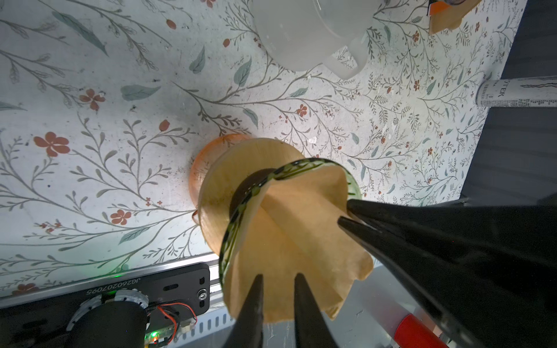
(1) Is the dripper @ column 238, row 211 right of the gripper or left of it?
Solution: left
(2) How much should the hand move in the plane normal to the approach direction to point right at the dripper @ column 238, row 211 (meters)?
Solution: left: 0.017 m, up: 0.034 m
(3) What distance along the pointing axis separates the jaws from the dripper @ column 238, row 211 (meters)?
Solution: 0.011 m
